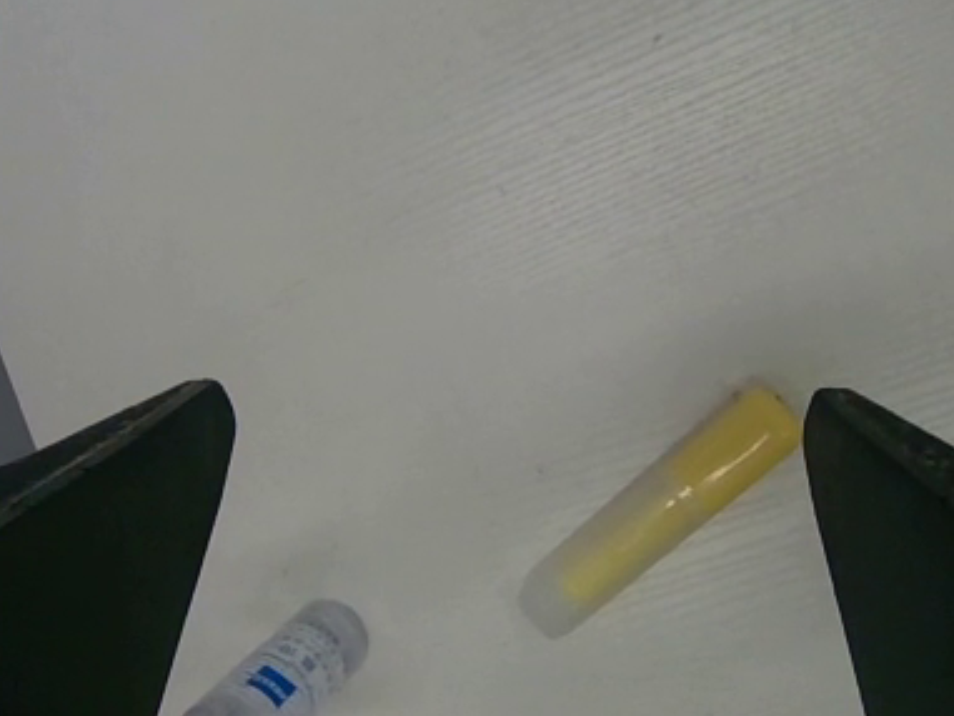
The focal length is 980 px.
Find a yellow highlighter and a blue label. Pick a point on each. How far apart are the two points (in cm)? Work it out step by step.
Yellow highlighter: at (749, 431), depth ≈ 32.1 cm
Blue label: at (271, 682), depth ≈ 31.8 cm
Difference in the image plane ≈ 17.6 cm
Depth difference = 32.1 - 31.8 = 0.3 cm
Distance = sqrt(difference in the image plane^2 + depth difference^2) = sqrt(17.6^2 + 0.3^2) = 17.6 cm
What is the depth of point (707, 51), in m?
0.327
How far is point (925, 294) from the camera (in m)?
0.318
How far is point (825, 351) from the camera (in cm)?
32.7
